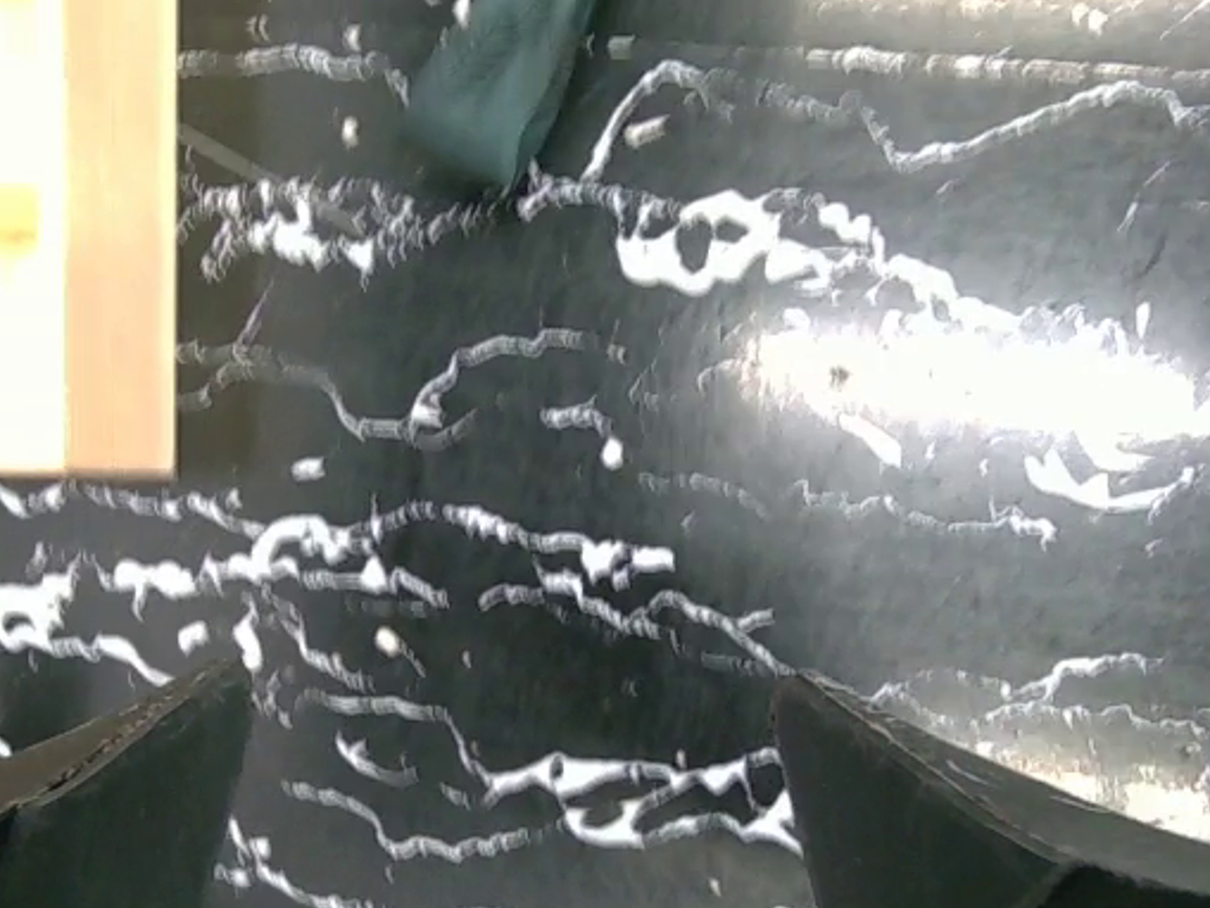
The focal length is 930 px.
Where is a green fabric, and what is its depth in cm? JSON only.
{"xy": [488, 93], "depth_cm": 26.9}
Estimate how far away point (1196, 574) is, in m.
0.240
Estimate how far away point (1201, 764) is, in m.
0.244
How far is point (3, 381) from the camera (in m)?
0.308
